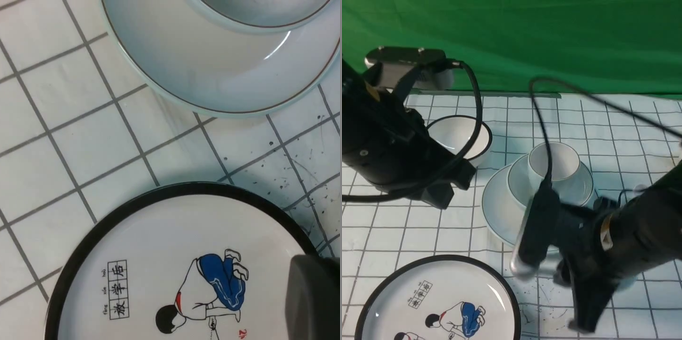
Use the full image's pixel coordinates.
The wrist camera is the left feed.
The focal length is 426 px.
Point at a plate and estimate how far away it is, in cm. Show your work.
Pixel: (235, 70)
Edges: (127, 58), (335, 58)
Span in pixels = 335 − 127 = 208 px
Physical span ≈ 14.5 cm
Distance = focal length × physical span ÷ span in pixels = 426 × 14.5 ÷ 208 = 29.7 cm
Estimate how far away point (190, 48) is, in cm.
28.6
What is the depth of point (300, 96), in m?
0.294
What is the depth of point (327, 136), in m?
0.318
